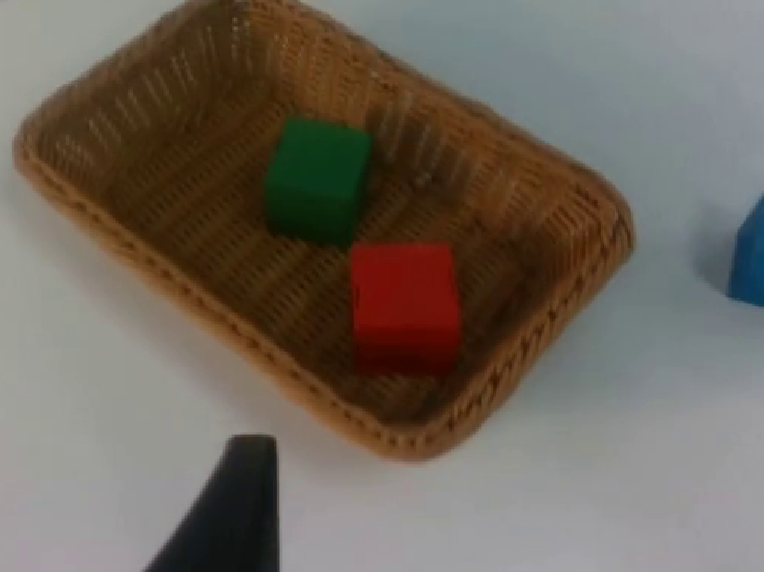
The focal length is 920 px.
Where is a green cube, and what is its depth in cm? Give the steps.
Position in the image: (318, 176)
Opposite edges: (304, 239), (328, 121)
Span in the image = √((328 - 304)² + (239 - 121)²) = 120 px
Real span ≈ 6.7 cm
Distance = focal length · real span / span in the image = 920 · 6.7 / 120 = 51.4 cm
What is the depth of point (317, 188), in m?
0.478
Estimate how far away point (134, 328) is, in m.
0.503
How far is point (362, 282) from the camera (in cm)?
44.5
